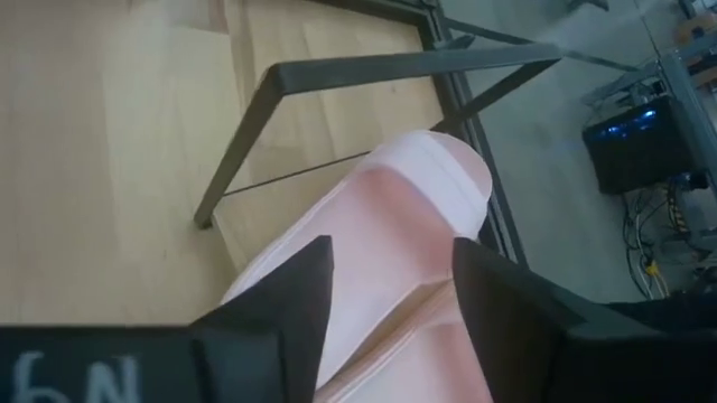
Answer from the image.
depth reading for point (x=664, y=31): 3.356 meters.
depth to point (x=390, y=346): 0.247 meters.
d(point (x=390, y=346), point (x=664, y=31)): 4.519 meters.
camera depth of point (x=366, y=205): 0.252 meters.
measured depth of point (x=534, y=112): 2.192 meters.
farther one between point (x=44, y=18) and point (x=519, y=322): Point (x=44, y=18).
